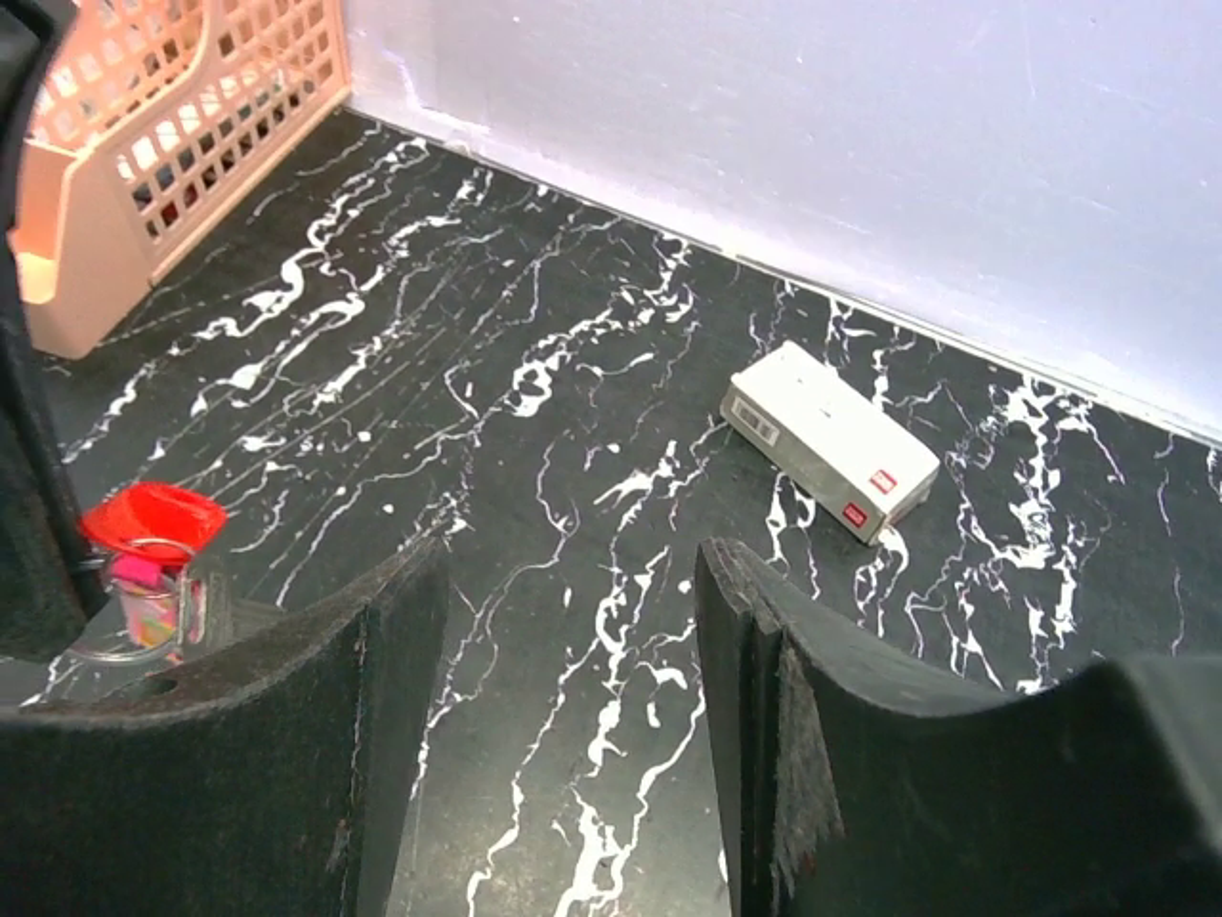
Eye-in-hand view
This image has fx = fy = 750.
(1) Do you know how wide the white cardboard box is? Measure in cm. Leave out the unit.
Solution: 6.0
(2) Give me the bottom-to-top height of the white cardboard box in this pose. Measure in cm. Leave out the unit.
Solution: 3.6
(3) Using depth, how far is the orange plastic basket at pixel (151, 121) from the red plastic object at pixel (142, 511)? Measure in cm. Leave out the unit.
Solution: 35.9
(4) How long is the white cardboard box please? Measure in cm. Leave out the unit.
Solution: 11.5
